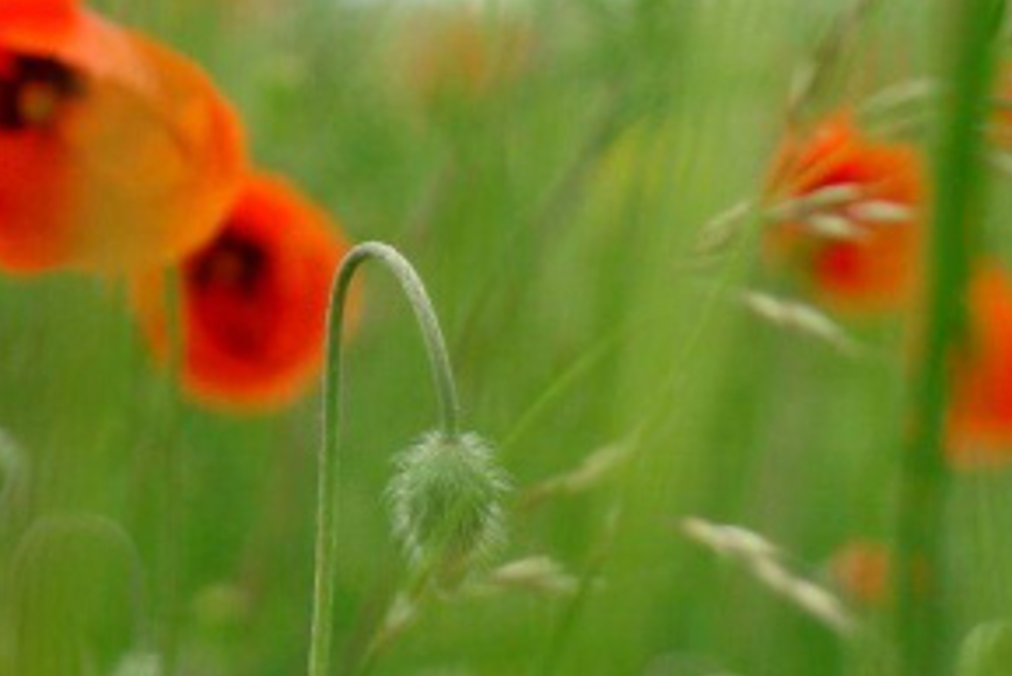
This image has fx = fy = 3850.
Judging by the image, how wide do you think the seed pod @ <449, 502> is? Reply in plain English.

14 mm, roughly.

